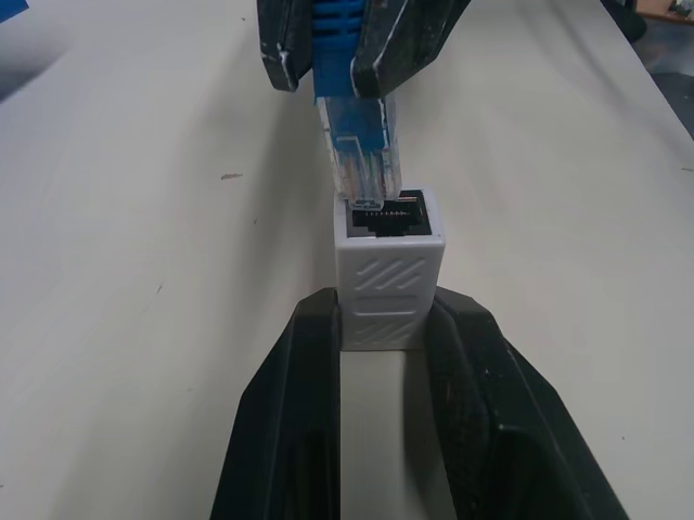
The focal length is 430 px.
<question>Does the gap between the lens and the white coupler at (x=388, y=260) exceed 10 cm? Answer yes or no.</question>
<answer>No</answer>
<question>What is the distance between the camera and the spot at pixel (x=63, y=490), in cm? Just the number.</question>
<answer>8.3</answer>
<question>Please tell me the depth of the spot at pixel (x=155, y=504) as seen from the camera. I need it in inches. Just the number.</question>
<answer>3.2</answer>
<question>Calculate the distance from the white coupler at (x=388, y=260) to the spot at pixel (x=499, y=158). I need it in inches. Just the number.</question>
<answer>3.3</answer>
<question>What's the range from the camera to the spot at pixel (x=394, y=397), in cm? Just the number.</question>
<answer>9.2</answer>
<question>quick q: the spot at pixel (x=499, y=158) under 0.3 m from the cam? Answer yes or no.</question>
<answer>Yes</answer>
